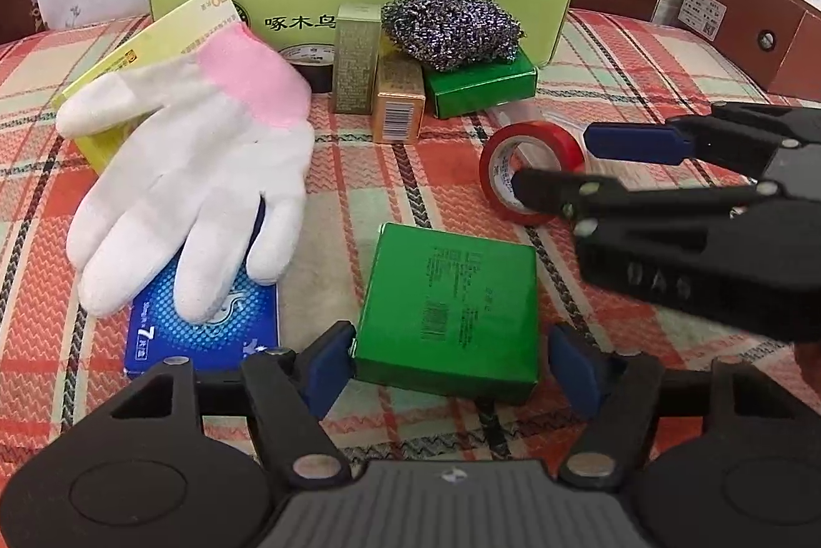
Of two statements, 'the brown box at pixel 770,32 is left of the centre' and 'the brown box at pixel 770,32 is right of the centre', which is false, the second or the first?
The first.
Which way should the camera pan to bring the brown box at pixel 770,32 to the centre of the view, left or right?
Right.
